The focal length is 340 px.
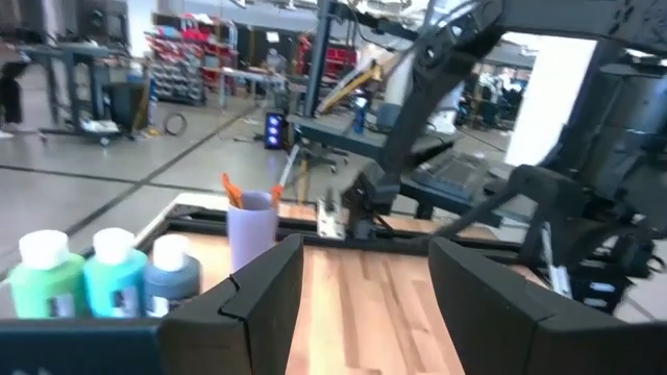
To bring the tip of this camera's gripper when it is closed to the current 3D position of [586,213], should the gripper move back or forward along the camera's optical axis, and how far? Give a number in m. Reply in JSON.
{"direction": "forward", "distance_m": 0.224}

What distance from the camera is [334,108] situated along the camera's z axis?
1.216 metres

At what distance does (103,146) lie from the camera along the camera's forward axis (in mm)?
3513

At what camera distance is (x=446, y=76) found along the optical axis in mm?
479

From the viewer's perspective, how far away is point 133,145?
370.0 centimetres

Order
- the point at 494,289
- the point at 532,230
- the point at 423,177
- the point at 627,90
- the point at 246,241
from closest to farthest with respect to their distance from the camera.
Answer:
the point at 494,289 < the point at 627,90 < the point at 246,241 < the point at 532,230 < the point at 423,177

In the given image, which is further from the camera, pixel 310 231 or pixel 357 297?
pixel 310 231

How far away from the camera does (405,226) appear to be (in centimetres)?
78.8

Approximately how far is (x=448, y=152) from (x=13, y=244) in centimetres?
231.2

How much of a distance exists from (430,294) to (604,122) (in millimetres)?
355

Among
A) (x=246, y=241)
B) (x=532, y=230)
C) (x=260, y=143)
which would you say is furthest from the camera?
(x=260, y=143)

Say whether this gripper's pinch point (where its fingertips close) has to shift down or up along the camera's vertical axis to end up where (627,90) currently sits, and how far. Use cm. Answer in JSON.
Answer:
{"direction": "up", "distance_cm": 11.4}

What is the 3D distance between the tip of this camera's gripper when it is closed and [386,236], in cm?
61.4

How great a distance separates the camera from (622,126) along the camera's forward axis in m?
0.315

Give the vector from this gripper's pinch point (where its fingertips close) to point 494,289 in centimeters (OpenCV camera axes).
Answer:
(2.3, 0.1, -3.9)

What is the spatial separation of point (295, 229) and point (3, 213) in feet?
8.096

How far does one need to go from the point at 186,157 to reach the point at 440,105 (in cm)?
354.1

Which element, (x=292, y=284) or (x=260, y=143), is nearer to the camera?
(x=292, y=284)

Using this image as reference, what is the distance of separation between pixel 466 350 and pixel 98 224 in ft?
8.501

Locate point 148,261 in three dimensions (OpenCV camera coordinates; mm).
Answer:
(-178, 67, 317)

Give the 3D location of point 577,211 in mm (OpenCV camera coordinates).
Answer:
(237, 21, 328)

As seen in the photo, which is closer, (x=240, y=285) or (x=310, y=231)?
(x=240, y=285)

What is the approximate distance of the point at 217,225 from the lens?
2.120ft

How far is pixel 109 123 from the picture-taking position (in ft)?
11.986

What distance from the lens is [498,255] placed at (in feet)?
2.303

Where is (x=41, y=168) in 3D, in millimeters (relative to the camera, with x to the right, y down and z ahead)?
(-2465, -188, 2787)

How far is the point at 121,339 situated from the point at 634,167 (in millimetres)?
407
